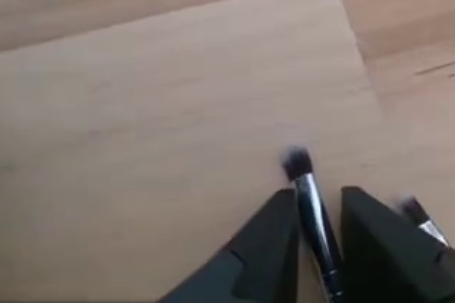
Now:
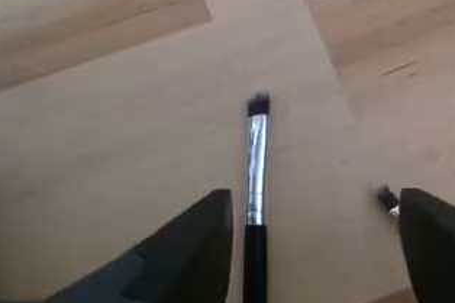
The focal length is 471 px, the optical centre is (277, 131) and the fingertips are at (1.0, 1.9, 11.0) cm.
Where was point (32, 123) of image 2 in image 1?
[23, 91]
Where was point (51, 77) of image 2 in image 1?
[49, 44]
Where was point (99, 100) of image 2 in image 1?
[103, 71]
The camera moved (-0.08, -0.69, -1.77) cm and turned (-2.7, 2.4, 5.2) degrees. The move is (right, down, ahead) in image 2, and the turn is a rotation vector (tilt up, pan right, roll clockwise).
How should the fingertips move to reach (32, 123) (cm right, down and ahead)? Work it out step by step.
Match in image 1: (23, 91)
Lens distortion: small
Corrected for the turn = (23, 91) rotated by (2.7, -2.4, -5.2) degrees = (-8, 92)
Disparity in x = -8 - 32 = -40 px
Pixels from centre = -8 - 277 = -285 px
Depth = (focal length × move right - pixels from centre × move ahead) / disparity = (471 × (-0.08) - (-285) × (-1.77)) / (-40) = (-37.68 - 504.45) / (-40) = -542.13 / (-40) = 13.6 cm
Right of the camera = (x - centre x) × depth / focal length = (32 - 277) × 13.6 / 471 = -7.1 cm
Down from the camera = (y - centre y) × depth / focal length = (123 - 131) × 13.6 / 471 = -0.2 cm
From the fingertips = (right, down, depth) - fingertips = (-7.1, -0.2, 13.6) - (1.0, 1.9, 11.0) = (-8.1, -2.1, 2.6) cm
Would the fingertips close on that exact spot? no
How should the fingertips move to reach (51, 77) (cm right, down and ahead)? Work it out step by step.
Match in image 1: (49, 44)
Lens distortion: small
Corrected for the turn = (49, 44) rotated by (2.7, -2.4, -5.2) degrees = (14, 41)
Disparity in x = 14 - 51 = -37 px
Pixels from centre = 14 - 277 = -263 px
Depth = (focal length × move right - pixels from centre × move ahead) / disparity = (471 × (-0.08) - (-263) × (-1.77)) / (-37) = (-37.68 - 465.51) / (-37) = -503.19 / (-37) = 13.6 cm
Right of the camera = (x - centre x) × depth / focal length = (51 - 277) × 13.6 / 471 = -6.5 cm
Down from the camera = (y - centre y) × depth / focal length = (77 - 131) × 13.6 / 471 = -1.6 cm
From the fingertips = (right, down, depth) - fingertips = (-6.5, -1.6, 13.6) - (1.0, 1.9, 11.0) = (-7.5, -3.5, 2.6) cm
Would the fingertips close on that exact spot? no
